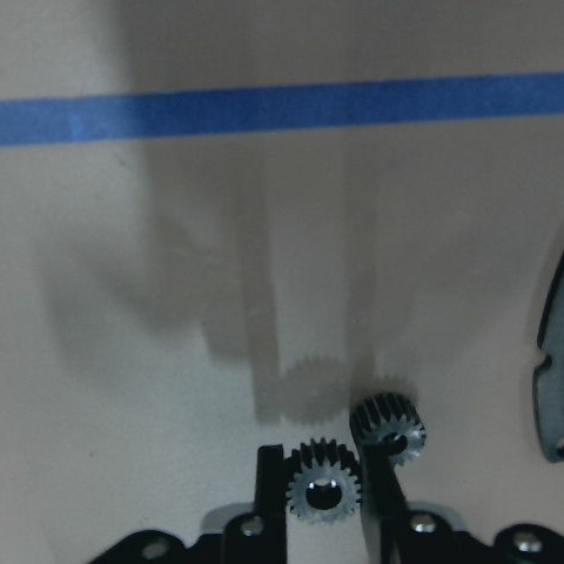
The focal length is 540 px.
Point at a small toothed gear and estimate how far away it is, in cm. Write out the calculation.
Pixel: (324, 492)
Endpoints: (323, 438), (323, 522)
Size in the image = 522 - 438 = 84 px
Physical size ≈ 2.3 cm
Distance = focal length × physical size / size in the image = 540 × 2.3 / 84 = 14.8 cm
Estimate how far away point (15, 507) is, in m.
0.173
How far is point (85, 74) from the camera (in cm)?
11.9
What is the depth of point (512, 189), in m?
0.144
